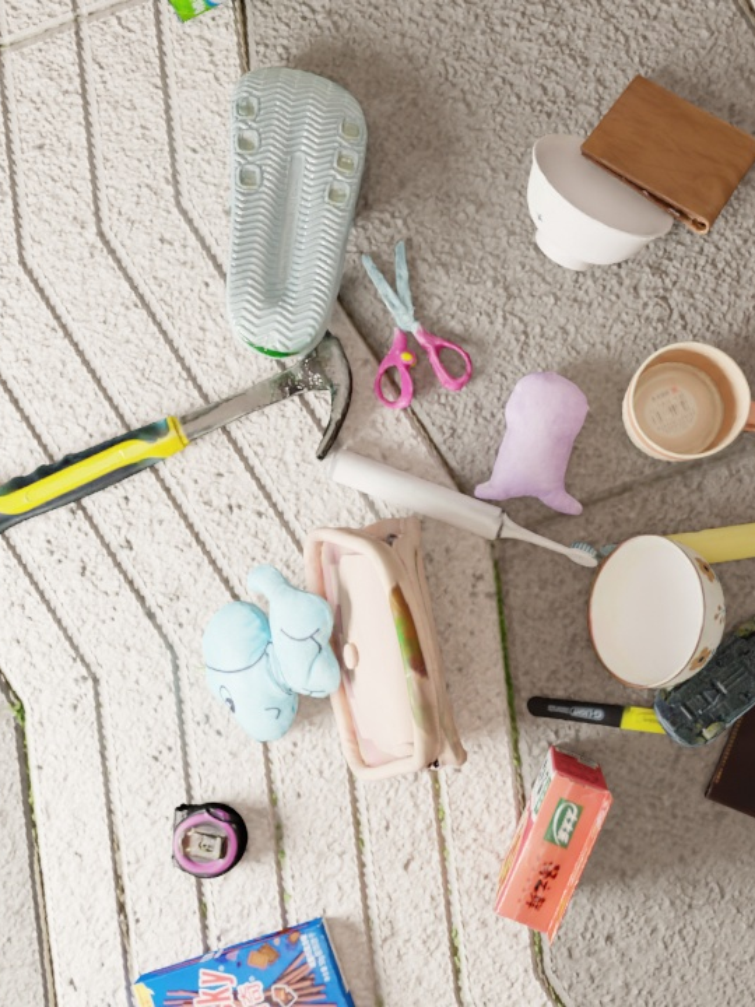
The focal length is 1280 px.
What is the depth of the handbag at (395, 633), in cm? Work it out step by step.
Edge pixels: (358, 529), (407, 773)
Actual size ~ 17.3 cm
Size in pixels = sqrt((407 - 358)**2 + (773 - 529)**2) = 249 px
Distance = focal length * actual size / size in pixels = 1280 * 17.3 / 249 = 88.9 cm
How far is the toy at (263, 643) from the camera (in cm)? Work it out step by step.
Edge pixels: (216, 698), (327, 602)
Actual size ~ 11.0 cm
Size in pixels = sqrt((327 - 216)**2 + (698 - 602)**2) = 147 px
Distance = focal length * actual size / size in pixels = 1280 * 11.0 / 147 = 95.8 cm
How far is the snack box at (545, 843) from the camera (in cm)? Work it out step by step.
Edge pixels: (585, 762), (518, 923)
Actual size ~ 12.8 cm
Size in pixels = sqrt((585 - 518)**2 + (923 - 762)**2) = 174 px
Distance = focal length * actual size / size in pixels = 1280 * 12.8 / 174 = 94.2 cm
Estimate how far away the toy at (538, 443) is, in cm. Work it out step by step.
Edge pixels: (552, 372), (553, 510)
Actual size ~ 10.6 cm
Size in pixels = sqrt((553 - 552)**2 + (510 - 372)**2) = 138 px
Distance = focal length * actual size / size in pixels = 1280 * 10.6 / 138 = 98.3 cm
